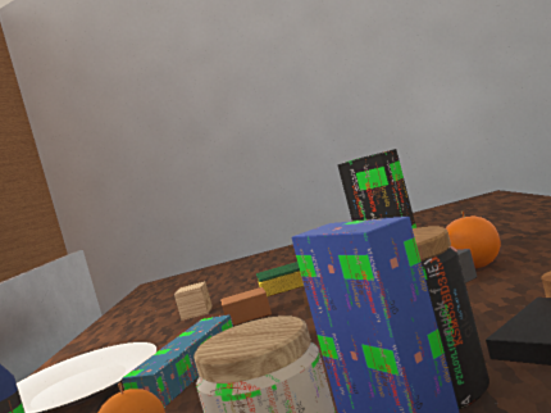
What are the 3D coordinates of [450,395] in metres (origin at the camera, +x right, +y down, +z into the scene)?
(0.123, 0.133, 0.391)

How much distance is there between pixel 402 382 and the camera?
14.67 inches

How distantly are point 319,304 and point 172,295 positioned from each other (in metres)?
0.897

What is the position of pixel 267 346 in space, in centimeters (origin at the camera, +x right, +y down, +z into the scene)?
(-0.5, 8.4, 33.3)

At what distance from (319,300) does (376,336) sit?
0.203 feet

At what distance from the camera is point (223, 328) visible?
0.758 metres

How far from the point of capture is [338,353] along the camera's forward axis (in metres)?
0.429

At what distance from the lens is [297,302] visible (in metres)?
0.913

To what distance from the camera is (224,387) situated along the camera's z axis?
0.332 m

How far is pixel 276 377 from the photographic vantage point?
328mm

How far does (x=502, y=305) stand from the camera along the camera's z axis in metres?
0.642

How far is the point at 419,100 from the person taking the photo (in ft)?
9.172
